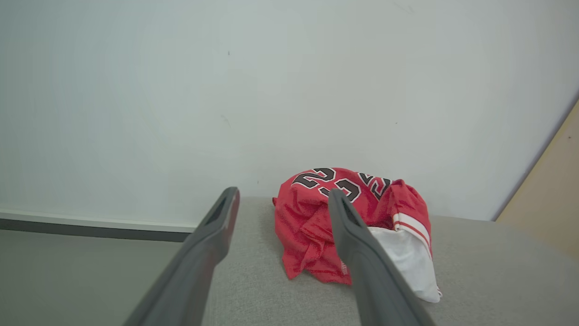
- Tell me the distance between the camera and point x=521, y=304. Answer in mm.
- It's roughly 311 millimetres from the lens.
- Tell me the distance between the camera and point x=253, y=291. Answer in mm.
- It's roughly 264 millimetres from the lens.
- Tell me the distance between the camera and point x=442, y=164. Answer in mm.
- It's roughly 895 millimetres from the lens.
- Tell me the distance between the camera and point x=352, y=134. Answer in mm.
- It's roughly 737 millimetres from the lens.
- Tell me the distance between the camera and point x=140, y=124. Answer in mm.
- It's roughly 571 millimetres from the lens.
- Tell me the distance between the camera and point x=44, y=81. Answer in mm.
- It's roughly 482 millimetres from the lens.
